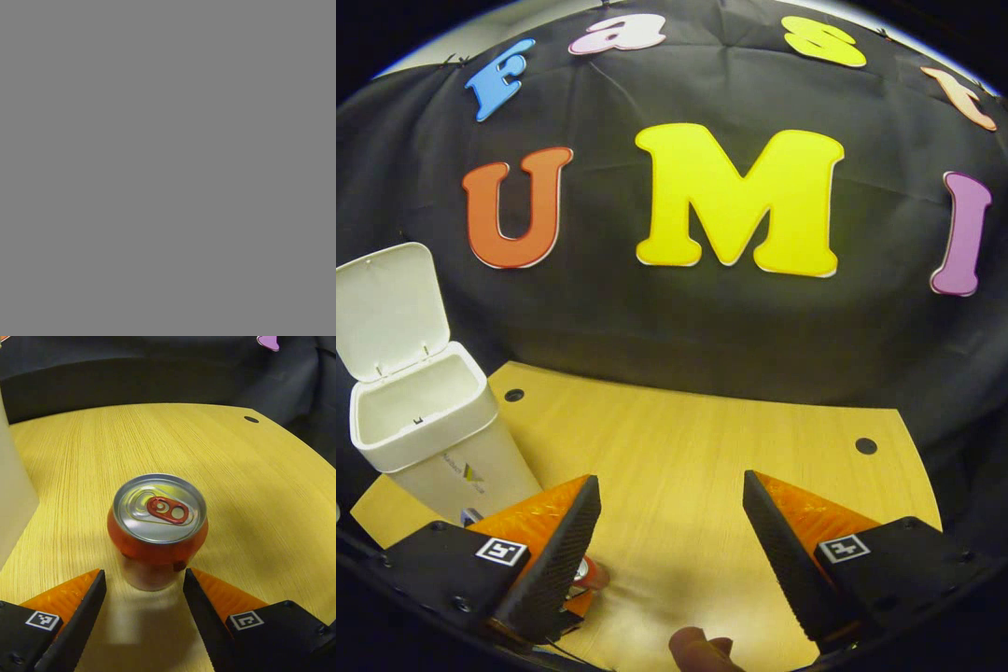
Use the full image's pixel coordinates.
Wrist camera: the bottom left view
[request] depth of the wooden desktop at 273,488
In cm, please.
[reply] 28.6
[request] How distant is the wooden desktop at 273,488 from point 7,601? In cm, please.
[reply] 41.0
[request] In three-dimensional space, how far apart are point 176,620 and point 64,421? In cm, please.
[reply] 49.3
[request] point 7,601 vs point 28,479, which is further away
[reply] point 28,479
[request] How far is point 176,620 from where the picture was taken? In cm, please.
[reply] 14.1
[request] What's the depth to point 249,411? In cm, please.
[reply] 60.0
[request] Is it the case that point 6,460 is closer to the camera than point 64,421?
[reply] yes
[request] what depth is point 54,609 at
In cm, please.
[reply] 7.6
